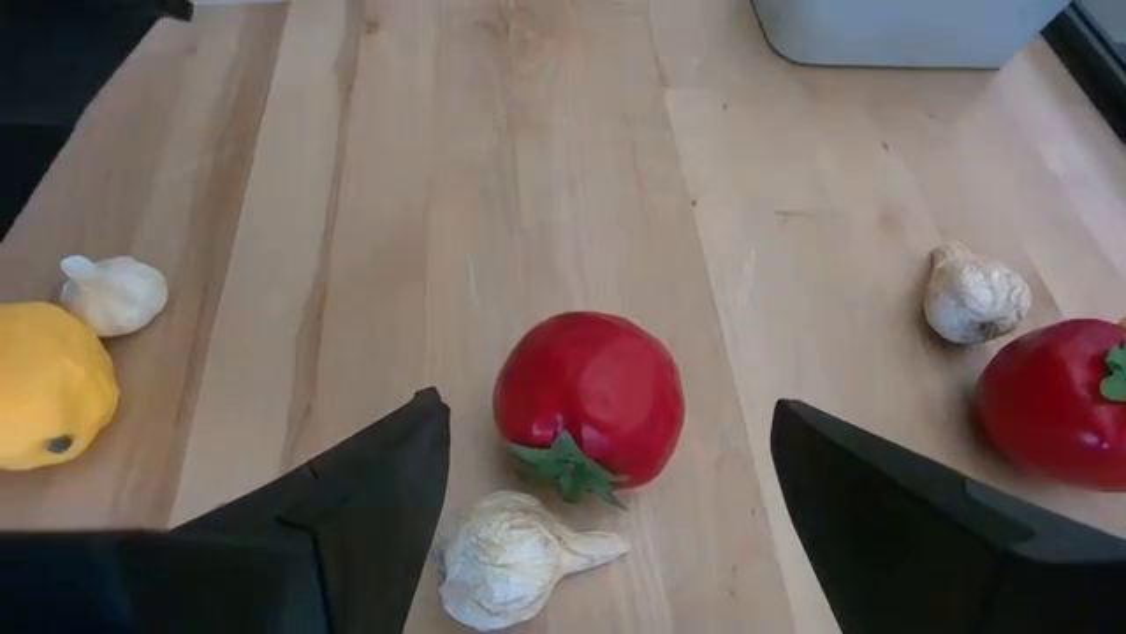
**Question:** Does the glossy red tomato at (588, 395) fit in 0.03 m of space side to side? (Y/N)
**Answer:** N

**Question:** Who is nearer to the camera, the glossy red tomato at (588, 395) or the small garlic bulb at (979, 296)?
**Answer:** It's the glossy red tomato.

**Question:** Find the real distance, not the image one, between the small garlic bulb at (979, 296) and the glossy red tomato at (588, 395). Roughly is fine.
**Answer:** ~20 cm

